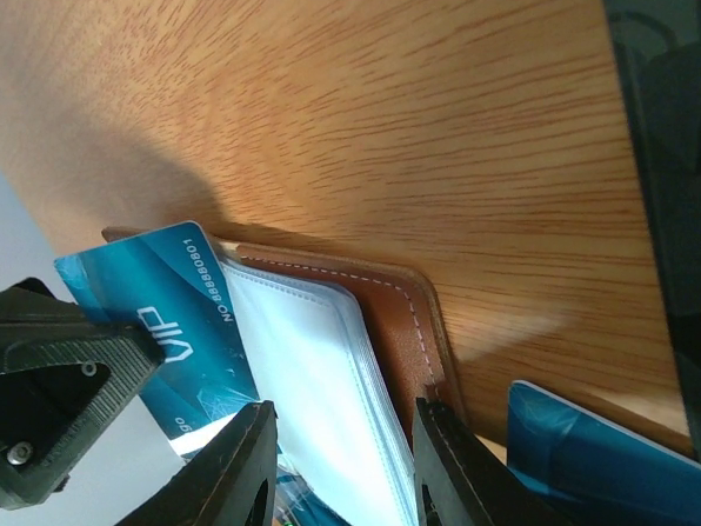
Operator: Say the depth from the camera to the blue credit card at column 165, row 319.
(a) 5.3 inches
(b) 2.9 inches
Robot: (a) 5.3 inches
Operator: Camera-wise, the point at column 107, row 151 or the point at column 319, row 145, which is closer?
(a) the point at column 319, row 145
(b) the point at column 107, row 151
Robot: (a) the point at column 319, row 145
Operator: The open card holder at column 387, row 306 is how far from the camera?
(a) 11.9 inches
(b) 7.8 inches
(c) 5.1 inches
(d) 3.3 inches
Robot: (d) 3.3 inches
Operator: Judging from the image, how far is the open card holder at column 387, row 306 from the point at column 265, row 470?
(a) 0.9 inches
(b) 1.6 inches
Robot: (b) 1.6 inches
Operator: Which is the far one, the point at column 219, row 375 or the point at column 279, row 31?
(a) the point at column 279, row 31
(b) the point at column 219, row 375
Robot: (b) the point at column 219, row 375
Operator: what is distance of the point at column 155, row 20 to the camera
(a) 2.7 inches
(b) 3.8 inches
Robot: (b) 3.8 inches
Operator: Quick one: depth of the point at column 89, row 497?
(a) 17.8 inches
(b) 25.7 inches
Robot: (b) 25.7 inches
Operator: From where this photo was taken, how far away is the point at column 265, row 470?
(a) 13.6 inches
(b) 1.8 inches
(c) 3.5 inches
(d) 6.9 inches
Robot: (c) 3.5 inches
